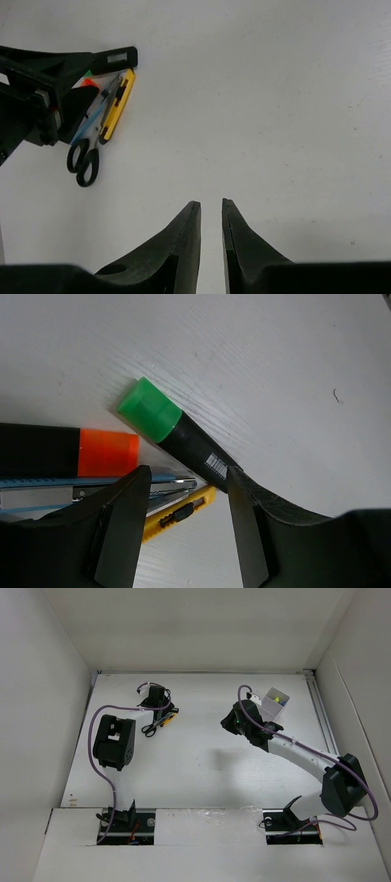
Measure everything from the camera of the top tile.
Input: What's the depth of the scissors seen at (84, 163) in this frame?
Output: Around 45.1 cm
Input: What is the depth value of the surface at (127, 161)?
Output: Around 41.0 cm
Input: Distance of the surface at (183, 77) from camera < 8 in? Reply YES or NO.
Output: NO
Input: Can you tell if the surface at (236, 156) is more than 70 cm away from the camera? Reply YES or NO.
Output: NO
